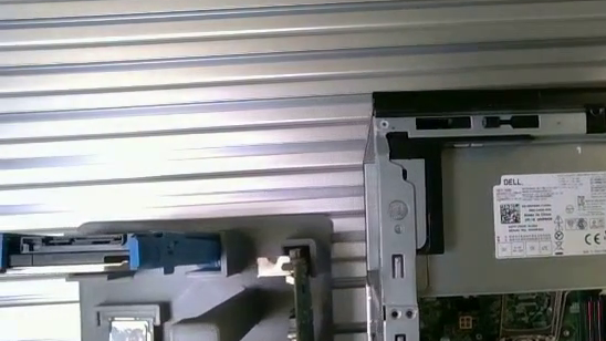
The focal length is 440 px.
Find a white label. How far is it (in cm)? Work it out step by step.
Location: (573, 214)
Endpoints: (566, 174), (570, 254)
Size in pixels = √((570 − 566)² + (254 − 174)²) = 80 px
True size ≈ 4.2 cm
Distance = focal length × true size ÷ size in pixels = 440 × 4.2 ÷ 80 = 23.1 cm
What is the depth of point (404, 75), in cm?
37.4
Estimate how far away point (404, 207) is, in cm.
20.8
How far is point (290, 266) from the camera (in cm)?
29.9
